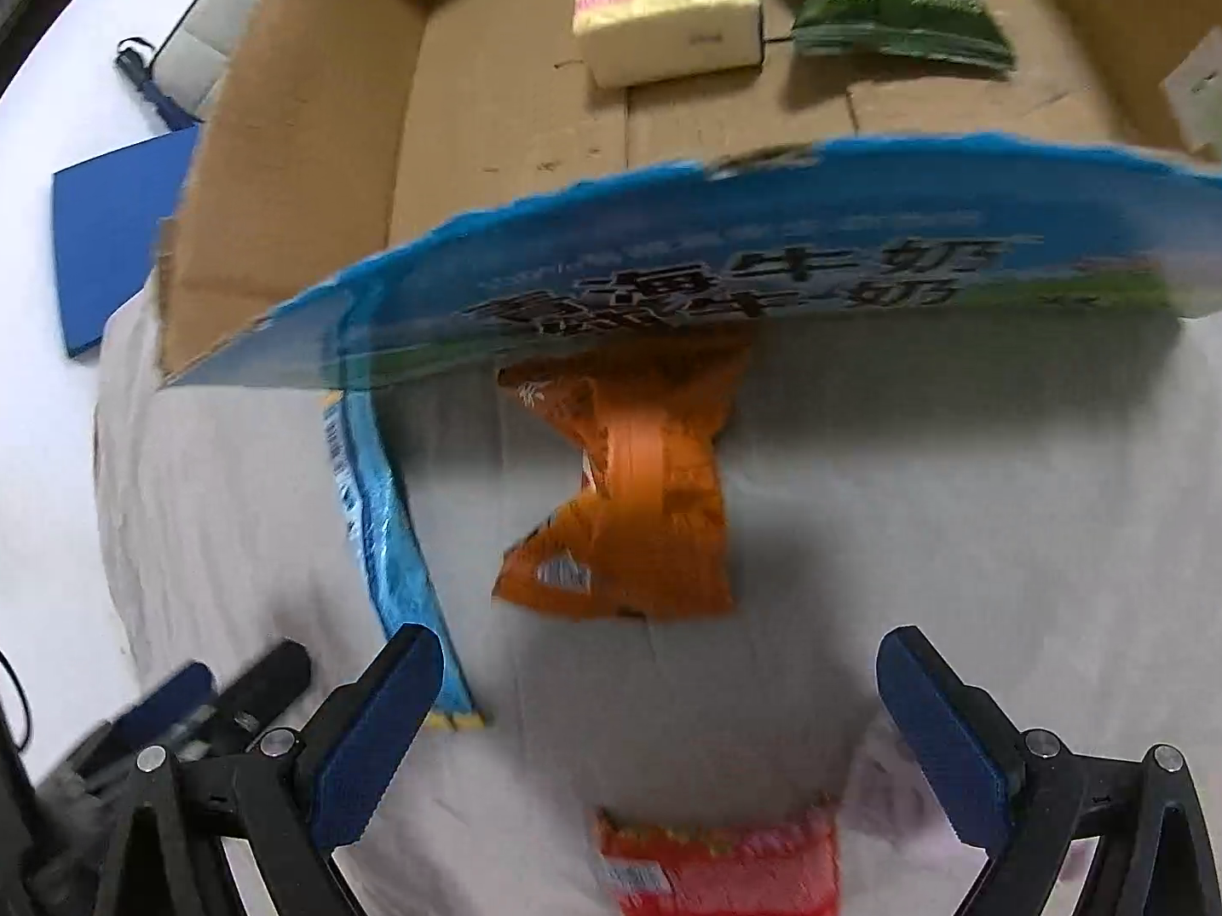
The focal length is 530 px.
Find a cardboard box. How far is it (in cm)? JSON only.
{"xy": [408, 86], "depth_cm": 19.0}
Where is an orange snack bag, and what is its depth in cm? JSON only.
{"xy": [641, 544], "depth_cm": 14.6}
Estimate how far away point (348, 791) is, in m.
0.063
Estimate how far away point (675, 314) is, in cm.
13.3
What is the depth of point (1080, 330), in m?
0.125
